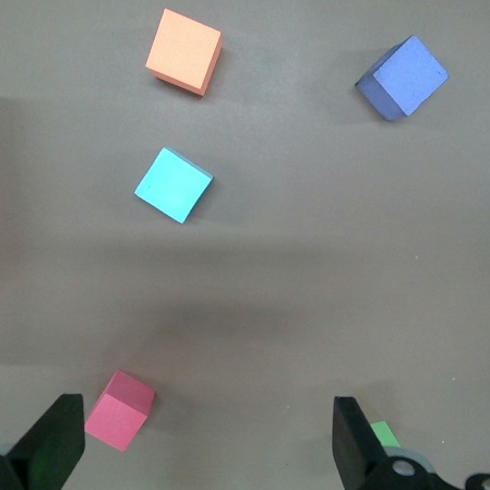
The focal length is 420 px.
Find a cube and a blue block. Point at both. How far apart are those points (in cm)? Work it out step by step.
Cube: pixel (186, 47), depth ≈ 42.3 cm
Blue block: pixel (406, 74), depth ≈ 43.6 cm
Gap across the image ≈ 22.8 cm
Depth gap = 43.6 - 42.3 = 1.3 cm
Straight-line distance = sqrt(gap across the image^2 + depth gap^2) = sqrt(22.8^2 + 1.3^2) = 22.8 cm
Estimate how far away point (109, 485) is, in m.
0.599
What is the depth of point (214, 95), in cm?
49.5
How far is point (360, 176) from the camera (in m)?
0.519
